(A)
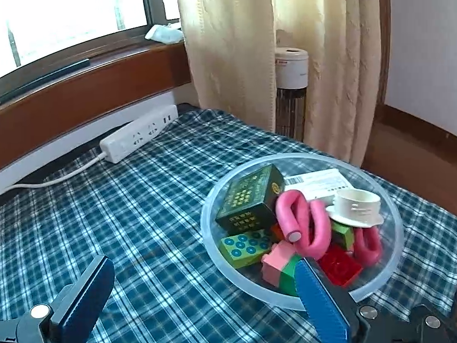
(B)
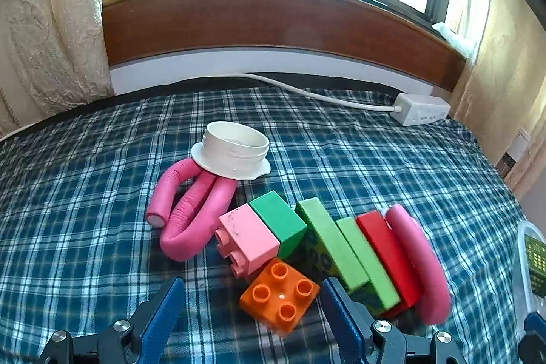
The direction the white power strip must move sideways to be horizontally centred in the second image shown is left.
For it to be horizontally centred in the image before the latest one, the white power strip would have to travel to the right.
